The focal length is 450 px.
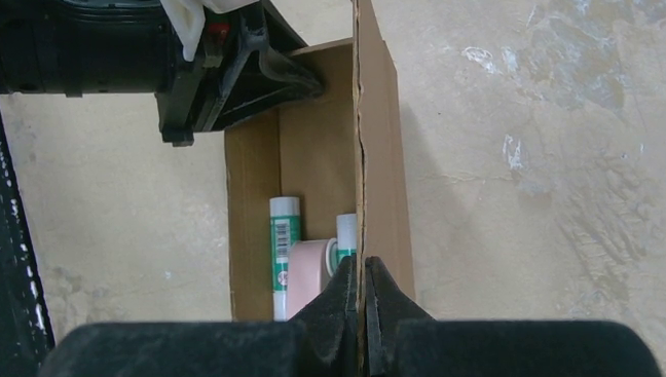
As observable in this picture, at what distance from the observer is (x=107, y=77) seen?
189mm

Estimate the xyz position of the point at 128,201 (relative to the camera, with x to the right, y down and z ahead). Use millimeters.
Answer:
(-156, 10, 356)

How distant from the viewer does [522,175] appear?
294 mm

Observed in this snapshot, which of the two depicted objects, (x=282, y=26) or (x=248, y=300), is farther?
(x=248, y=300)

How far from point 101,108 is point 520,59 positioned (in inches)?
13.23

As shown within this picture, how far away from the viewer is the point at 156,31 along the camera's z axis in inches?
7.20

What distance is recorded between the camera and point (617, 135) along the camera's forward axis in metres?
0.285

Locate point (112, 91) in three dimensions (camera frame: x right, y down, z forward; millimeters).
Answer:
(-95, -42, 200)

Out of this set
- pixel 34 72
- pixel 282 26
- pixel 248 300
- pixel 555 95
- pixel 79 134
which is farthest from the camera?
pixel 79 134

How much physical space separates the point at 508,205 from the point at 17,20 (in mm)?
272

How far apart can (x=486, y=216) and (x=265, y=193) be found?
0.491 ft

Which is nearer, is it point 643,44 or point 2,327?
point 643,44

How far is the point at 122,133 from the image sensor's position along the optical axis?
372 mm

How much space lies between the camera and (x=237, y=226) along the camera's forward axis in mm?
281

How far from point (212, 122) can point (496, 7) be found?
0.754 feet

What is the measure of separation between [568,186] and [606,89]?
0.076 metres

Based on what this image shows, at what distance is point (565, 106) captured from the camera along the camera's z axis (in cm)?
29.7

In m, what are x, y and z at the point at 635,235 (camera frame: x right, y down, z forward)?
(0.194, 0.031, 0.270)

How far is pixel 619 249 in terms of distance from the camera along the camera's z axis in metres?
0.271

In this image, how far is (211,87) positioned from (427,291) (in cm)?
18.4

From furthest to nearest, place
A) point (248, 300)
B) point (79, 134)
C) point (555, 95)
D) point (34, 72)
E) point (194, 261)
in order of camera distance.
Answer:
point (79, 134) → point (194, 261) → point (555, 95) → point (248, 300) → point (34, 72)

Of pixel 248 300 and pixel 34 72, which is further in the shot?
pixel 248 300

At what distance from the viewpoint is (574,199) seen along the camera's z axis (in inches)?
11.15
